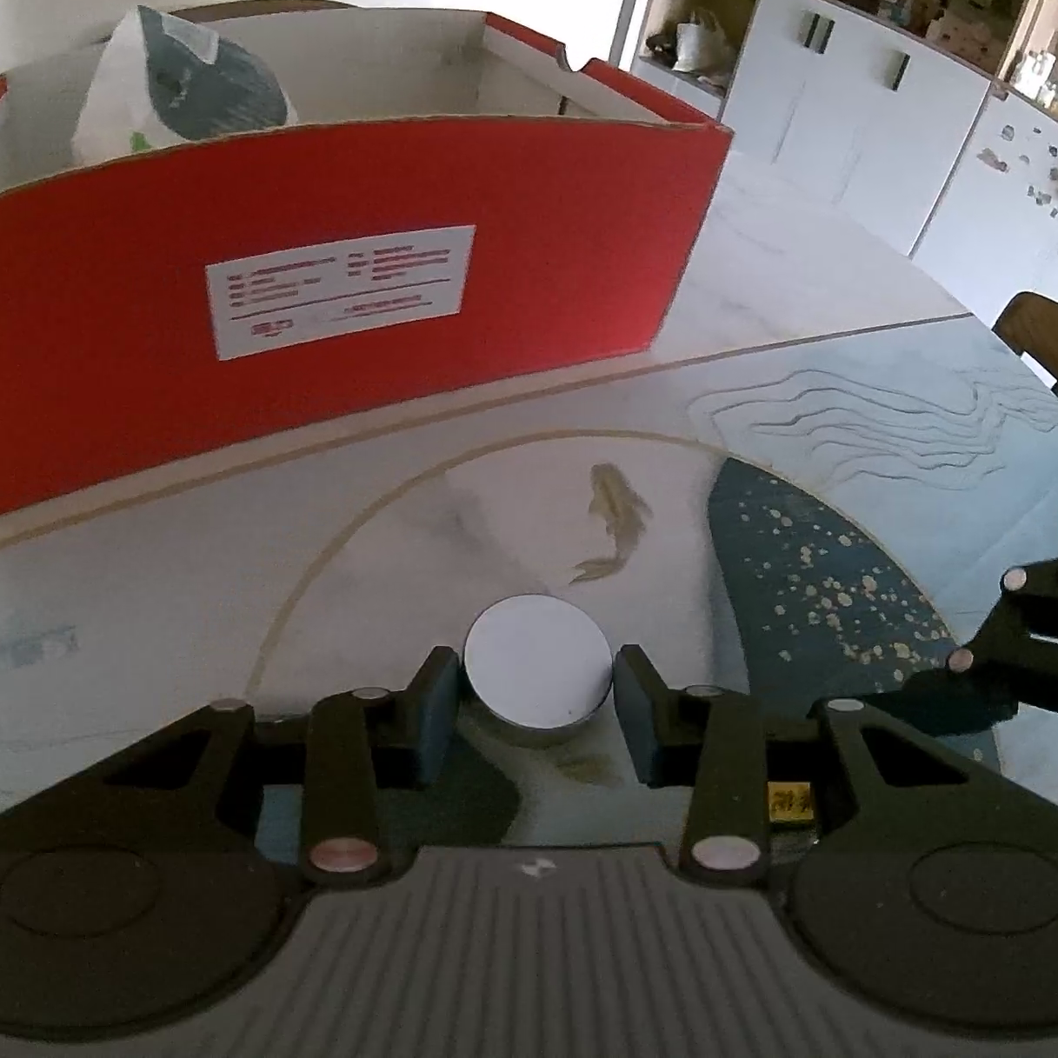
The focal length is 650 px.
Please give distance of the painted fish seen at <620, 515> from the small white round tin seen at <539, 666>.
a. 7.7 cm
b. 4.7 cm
a
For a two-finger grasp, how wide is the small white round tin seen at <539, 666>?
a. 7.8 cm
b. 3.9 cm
b
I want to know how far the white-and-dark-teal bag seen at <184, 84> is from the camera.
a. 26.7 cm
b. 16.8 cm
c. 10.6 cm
b
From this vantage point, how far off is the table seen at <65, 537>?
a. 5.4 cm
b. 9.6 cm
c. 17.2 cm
c
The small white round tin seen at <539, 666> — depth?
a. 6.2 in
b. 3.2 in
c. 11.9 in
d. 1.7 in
a
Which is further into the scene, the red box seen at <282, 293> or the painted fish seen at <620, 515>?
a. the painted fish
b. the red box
a
